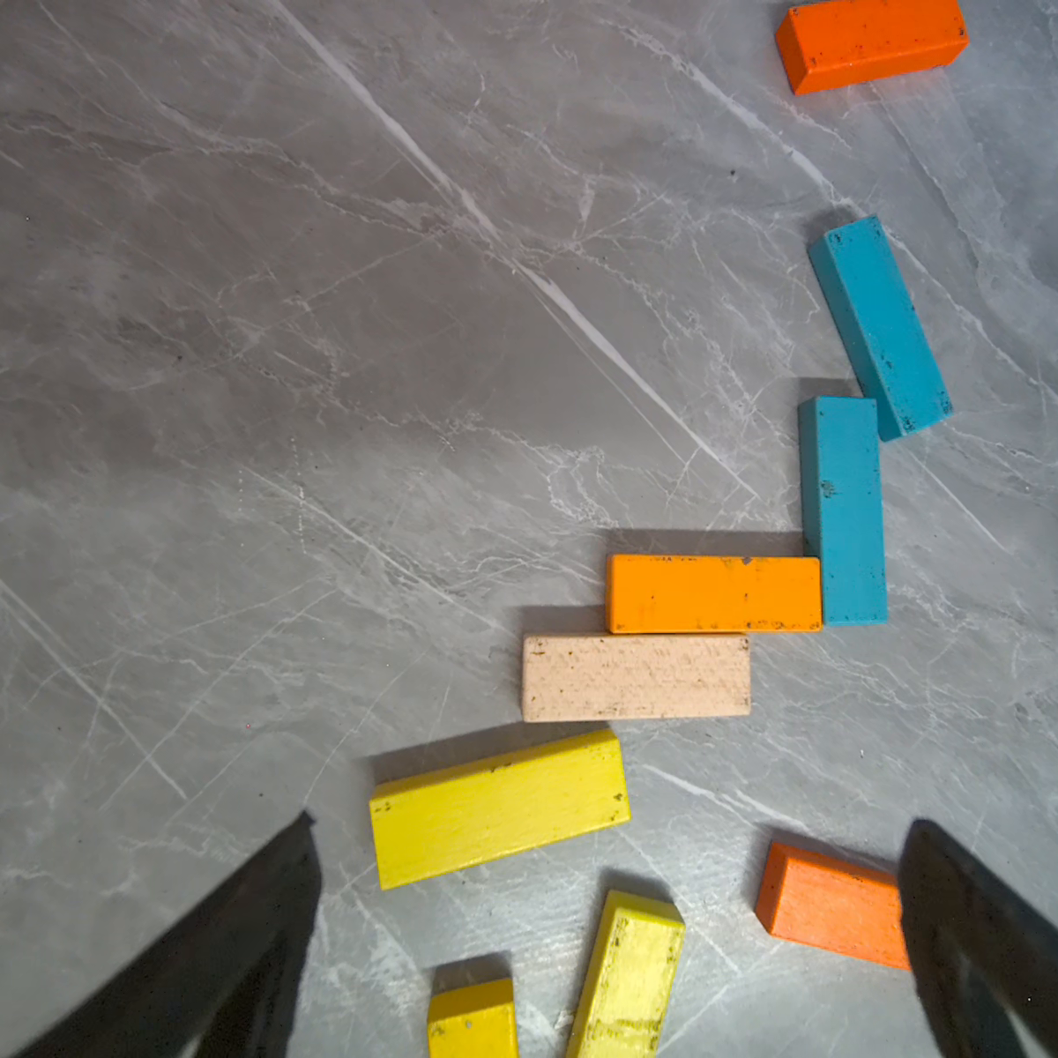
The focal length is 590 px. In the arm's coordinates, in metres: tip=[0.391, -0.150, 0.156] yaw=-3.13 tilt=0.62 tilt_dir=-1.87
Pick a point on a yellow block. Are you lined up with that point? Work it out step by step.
Yellow block: at (459, 817)
Going straight down, the gripper lands at: (544, 710)
Gap right in the image ≈ -0.028 m
Gap up in the image ≈ -0.033 m
Image right, in the arm's axes = (cos(yaw), sin(yaw)) = (cos(-3.13), sin(-3.13)) = (-1.000, -0.012)
Image up, in the arm's axes = (-sin(yaw), cos(yaw)) = (0.012, -1.000)
Move = gap right × image right + gap up × image up = -0.028 × (-1.000, -0.012) + (-0.033) × (0.012, -1.000) = (0.028, 0.033) m
New position = tip + move = (0.391, -0.150) + (0.028, 0.033) = (0.419, -0.117) m
Length of the move = √(0.028² + 0.033²) = 0.043 m
Lined up (within 0.02 m)? 0.043 ≥ 0.02, so no
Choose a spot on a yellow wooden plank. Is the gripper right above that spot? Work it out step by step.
Yellow wooden plank: at (471, 1016)
Going straight down, the gripper lands at: (544, 710)
Gap right in the image ≈ -0.024 m
Gap up in the image ≈ -0.095 m
Image right, in the arm's axes = (cos(yaw), sin(yaw)) = (cos(-3.13), sin(-3.13)) = (-1.000, -0.012)
Image up, in the arm's axes = (-sin(yaw), cos(yaw)) = (0.012, -1.000)
Move = gap right × image right + gap up × image up = -0.024 × (-1.000, -0.012) + (-0.095) × (0.012, -1.000) = (0.023, 0.095) m
New position = tip + move = (0.391, -0.150) + (0.023, 0.095) = (0.414, -0.055) m
Length of the move = √(0.023² + 0.095²) = 0.098 m
Lined up (within 0.02 m)? 0.098 ≥ 0.02, so no
